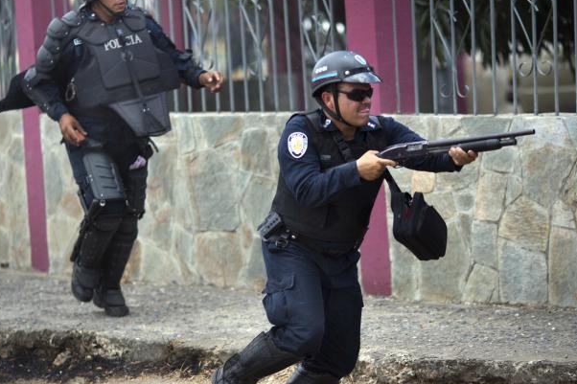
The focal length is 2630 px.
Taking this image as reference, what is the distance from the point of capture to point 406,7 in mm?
14654

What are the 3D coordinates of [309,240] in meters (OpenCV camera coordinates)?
(0.08, 0.18, 9.61)

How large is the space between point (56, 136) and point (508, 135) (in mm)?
8749

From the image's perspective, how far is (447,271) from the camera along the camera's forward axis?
14270 mm

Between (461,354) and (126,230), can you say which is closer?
(461,354)

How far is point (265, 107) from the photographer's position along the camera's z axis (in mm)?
21030

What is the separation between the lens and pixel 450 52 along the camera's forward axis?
14412 mm

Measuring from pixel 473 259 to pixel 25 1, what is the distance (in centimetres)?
461

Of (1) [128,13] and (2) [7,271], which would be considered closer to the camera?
(1) [128,13]

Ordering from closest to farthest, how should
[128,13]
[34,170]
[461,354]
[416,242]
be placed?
[416,242]
[461,354]
[128,13]
[34,170]

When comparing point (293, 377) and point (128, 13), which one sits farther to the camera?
point (128, 13)

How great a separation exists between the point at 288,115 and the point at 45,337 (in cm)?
225

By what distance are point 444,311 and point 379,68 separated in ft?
5.05

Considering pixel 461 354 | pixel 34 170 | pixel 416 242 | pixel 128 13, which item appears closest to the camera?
pixel 416 242

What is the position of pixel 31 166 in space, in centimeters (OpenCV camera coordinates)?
(-174, -17, 1775)

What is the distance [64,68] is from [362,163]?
490 cm

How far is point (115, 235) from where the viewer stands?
46.6 feet

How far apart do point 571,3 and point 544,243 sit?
193 inches

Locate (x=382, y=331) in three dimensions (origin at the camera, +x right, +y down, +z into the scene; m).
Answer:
(0.46, 0.68, 12.86)

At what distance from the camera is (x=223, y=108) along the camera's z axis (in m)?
20.1

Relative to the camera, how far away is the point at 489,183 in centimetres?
1393

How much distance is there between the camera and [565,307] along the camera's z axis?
13525mm

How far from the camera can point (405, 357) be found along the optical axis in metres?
11.7
